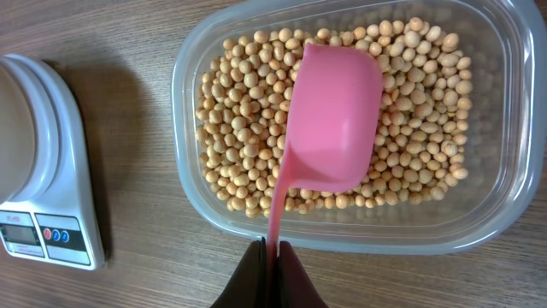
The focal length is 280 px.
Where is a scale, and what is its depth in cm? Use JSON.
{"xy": [48, 219], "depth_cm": 28.4}
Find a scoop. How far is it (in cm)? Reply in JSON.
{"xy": [338, 85], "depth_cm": 10.9}
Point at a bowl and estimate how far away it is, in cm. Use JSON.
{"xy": [438, 227], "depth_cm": 11.8}
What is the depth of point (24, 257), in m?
0.344
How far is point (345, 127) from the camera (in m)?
0.111
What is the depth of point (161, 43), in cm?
23.3
